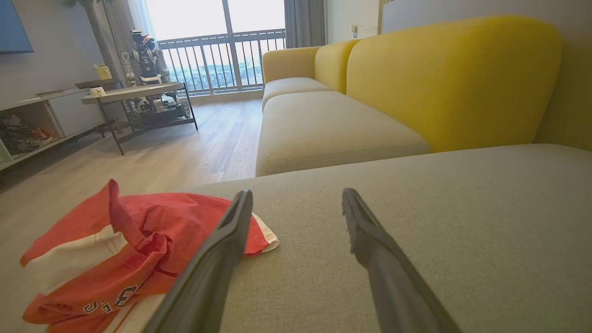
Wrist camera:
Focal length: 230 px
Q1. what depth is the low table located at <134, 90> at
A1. 169.0 cm

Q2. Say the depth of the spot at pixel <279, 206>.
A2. 38.7 cm

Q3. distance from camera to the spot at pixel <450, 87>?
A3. 63.8 cm

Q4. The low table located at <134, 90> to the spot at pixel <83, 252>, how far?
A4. 188.6 cm

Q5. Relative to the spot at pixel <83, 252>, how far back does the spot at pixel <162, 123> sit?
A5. 198.2 cm

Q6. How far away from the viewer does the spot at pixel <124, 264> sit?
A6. 23.0 cm

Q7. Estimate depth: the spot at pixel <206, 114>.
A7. 255.9 cm

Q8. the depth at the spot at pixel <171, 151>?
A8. 163.8 cm

